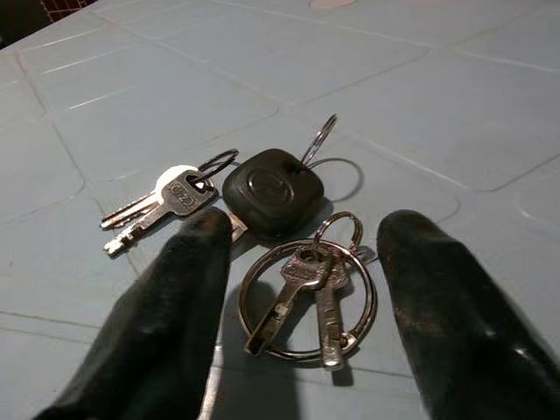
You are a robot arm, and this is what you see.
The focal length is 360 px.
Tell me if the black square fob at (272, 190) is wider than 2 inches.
no
